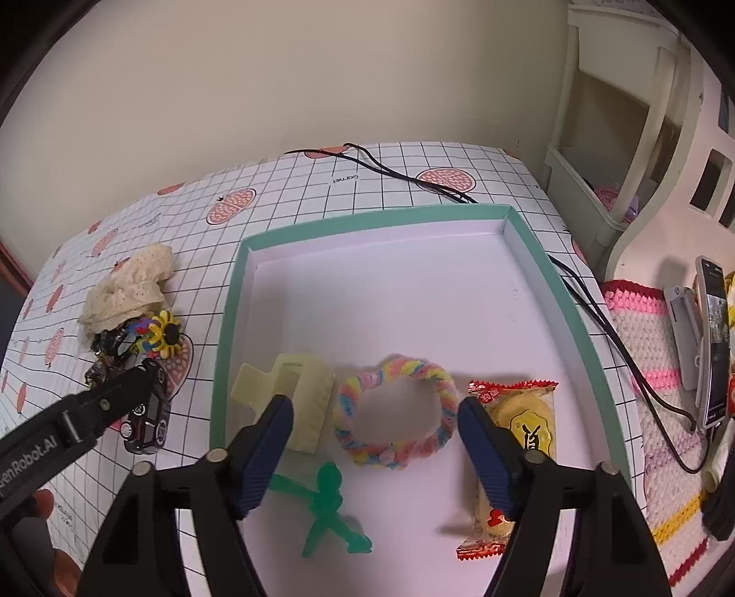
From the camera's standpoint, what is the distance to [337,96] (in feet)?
1.028

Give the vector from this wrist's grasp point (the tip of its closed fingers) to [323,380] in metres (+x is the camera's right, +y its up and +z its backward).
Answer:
(-0.023, 0.005, -0.019)

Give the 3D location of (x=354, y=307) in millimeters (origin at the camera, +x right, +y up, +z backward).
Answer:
(-6, 9, -190)

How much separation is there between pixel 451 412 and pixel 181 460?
18.1cm

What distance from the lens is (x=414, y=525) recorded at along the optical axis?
0.374ft

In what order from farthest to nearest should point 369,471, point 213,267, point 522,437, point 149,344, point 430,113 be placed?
point 430,113 > point 213,267 > point 149,344 > point 369,471 > point 522,437

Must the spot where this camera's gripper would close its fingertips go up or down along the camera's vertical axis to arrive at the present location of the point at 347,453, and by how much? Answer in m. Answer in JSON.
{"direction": "down", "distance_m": 0.035}

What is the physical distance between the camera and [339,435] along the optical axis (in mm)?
133

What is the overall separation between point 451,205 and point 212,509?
0.757 ft

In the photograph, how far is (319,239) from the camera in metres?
0.223

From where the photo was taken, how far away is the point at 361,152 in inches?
12.65

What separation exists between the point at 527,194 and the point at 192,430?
1.219 feet

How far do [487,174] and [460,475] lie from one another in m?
0.299

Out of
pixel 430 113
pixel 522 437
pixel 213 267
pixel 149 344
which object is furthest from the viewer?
pixel 430 113

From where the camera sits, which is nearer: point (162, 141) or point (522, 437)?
point (522, 437)

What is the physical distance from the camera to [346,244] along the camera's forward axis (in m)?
0.223

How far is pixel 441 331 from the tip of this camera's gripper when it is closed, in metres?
0.070

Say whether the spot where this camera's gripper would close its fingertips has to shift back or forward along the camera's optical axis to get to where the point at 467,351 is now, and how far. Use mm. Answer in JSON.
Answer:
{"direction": "forward", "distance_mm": 32}

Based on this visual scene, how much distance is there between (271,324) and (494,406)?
0.153m

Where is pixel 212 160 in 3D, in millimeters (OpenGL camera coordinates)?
(-278, 296, -400)

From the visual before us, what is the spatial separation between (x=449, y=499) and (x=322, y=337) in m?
0.125

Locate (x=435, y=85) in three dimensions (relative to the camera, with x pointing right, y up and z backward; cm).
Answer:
(10.1, 33.5, -28.3)

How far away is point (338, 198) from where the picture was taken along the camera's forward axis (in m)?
0.268

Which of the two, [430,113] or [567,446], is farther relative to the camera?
[430,113]

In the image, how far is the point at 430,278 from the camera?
0.195m

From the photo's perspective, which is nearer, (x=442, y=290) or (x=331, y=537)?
(x=331, y=537)

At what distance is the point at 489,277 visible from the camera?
18.7cm
